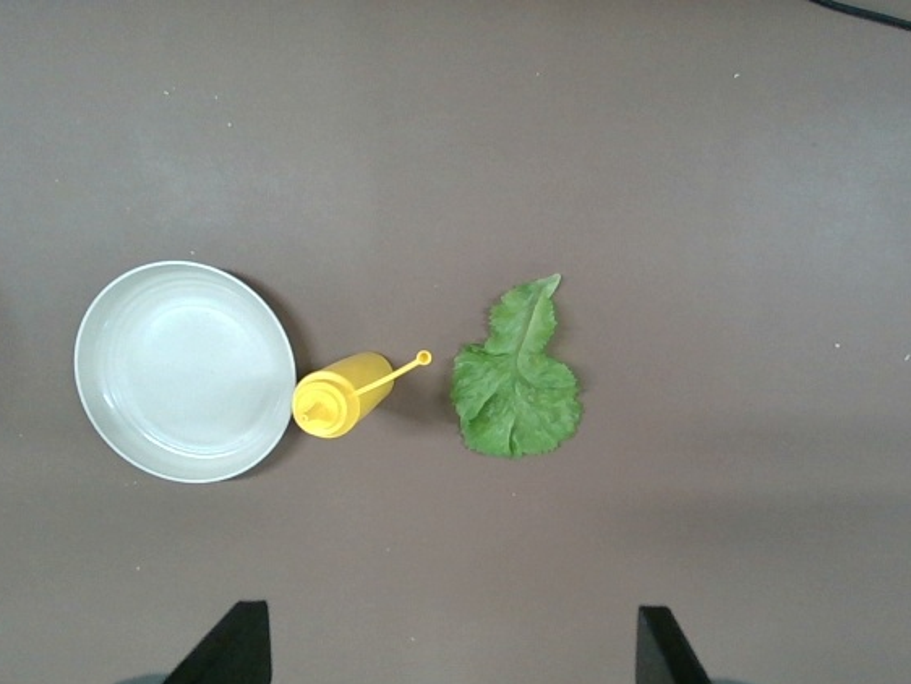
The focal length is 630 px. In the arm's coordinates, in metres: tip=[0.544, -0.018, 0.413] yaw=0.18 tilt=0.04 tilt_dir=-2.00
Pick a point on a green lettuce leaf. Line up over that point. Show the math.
Green lettuce leaf: pixel (516, 396)
Where the gripper would land: (494, 392)
Error right in the picture: about 0.019 m
Error up in the picture: about -0.005 m
Picture right, in the arm's axes = (cos(yaw), sin(yaw)) = (cos(0.18), sin(0.18)) = (0.984, 0.179)
Picture up, in the arm's axes = (-sin(yaw), cos(yaw)) = (-0.179, 0.984)
Move = error right * picture right + error up * picture up = 0.019 * (0.984, 0.179) + (-0.005) * (-0.179, 0.984) = (0.020, -0.002) m
Target = tip + move = (0.544, -0.018) + (0.020, -0.002) = (0.564, -0.020) m
Length of the move = sqrt(0.020^2 + (-0.002)^2) = 0.02010 m
Already lined up (within 0.02 m)? 0.02010 >= 0.02, so no
